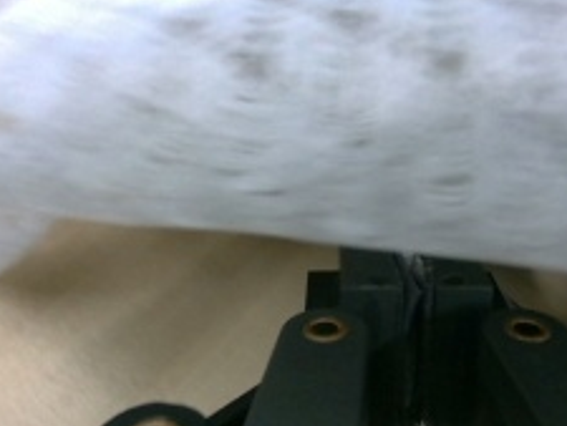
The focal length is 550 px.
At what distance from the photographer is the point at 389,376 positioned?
78mm

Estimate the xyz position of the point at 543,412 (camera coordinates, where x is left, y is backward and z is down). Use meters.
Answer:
(-0.027, -0.055, 0.021)

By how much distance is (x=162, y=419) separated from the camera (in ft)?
0.203

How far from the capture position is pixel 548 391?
58 mm

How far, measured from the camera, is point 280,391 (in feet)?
0.197

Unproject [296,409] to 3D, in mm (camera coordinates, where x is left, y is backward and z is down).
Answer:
(-1, -58, 20)

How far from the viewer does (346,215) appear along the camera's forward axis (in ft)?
0.393

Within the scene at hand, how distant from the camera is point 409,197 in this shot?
11.6cm

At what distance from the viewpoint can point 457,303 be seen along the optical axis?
0.076 meters

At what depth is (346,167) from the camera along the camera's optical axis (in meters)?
0.120

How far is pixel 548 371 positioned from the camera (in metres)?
0.061
